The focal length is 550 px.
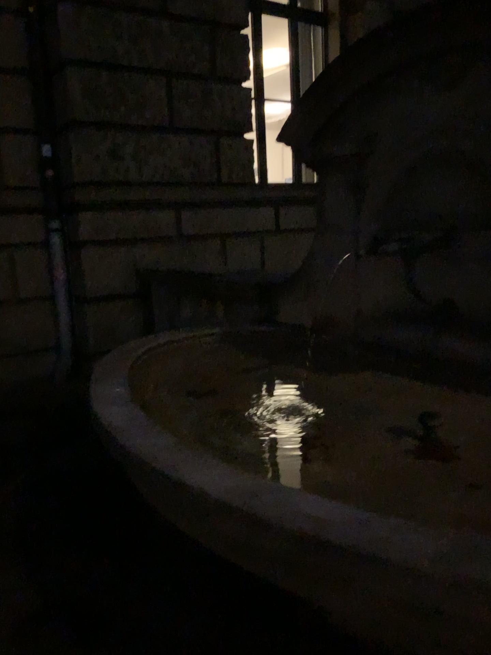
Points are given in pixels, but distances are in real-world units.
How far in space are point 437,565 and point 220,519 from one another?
560mm

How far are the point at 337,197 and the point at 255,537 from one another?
1.95 m

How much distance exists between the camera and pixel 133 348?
9.58 feet

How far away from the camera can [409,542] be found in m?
1.10

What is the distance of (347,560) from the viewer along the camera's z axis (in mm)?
1158

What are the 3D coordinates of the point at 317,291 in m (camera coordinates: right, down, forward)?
(0.41, -0.16, 3.08)

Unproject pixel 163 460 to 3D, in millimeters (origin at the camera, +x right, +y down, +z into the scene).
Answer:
(-226, 392, 1527)

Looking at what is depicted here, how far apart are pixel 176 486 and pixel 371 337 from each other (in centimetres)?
155

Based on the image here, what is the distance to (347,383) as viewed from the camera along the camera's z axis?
2.94m

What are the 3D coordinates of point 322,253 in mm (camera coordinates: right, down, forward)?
(425, -366, 2988)

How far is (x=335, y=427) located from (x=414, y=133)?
1578 millimetres

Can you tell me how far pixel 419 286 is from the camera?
259 centimetres

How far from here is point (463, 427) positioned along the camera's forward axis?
2.54m

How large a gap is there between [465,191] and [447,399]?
3.08 feet

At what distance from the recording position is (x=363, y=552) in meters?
1.11

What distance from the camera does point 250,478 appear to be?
4.60 ft

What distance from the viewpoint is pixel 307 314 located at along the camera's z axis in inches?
124
